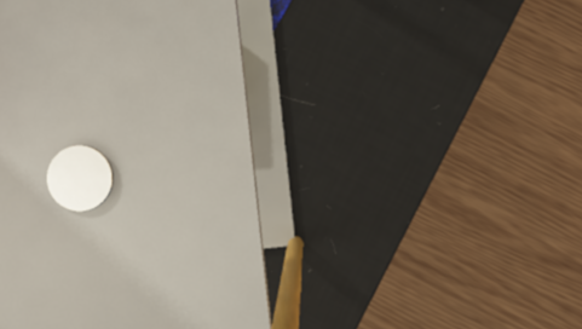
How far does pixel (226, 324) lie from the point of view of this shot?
Roughly 23.1 cm.
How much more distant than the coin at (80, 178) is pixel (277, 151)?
Pixel (277, 151) sits 30.8 cm further back.
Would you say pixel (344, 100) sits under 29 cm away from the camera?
no
